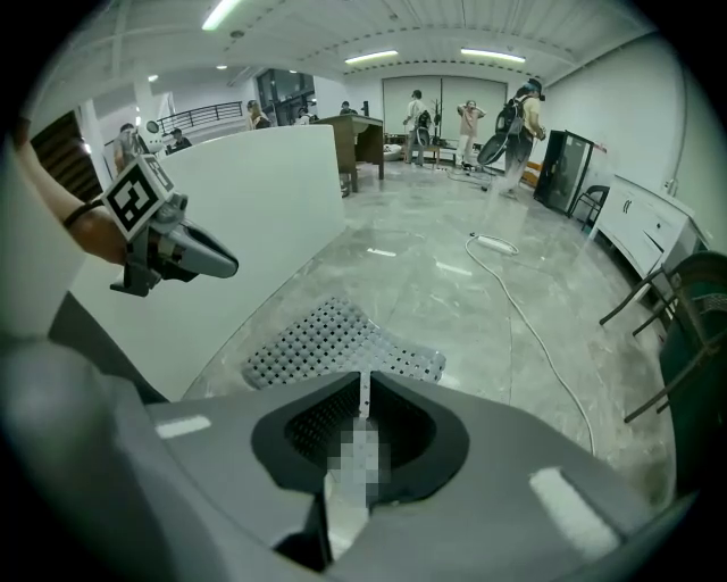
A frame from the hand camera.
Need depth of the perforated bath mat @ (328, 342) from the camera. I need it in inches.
Somewhere near 17.7in.
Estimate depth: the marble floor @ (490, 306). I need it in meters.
About 0.526m.
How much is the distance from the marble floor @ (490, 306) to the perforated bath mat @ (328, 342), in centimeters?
Close to 55.0cm.
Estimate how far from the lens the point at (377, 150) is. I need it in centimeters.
That's 176.3cm.
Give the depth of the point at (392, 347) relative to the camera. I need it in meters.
It's roughly 0.454m from the lens.
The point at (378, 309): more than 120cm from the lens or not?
No.
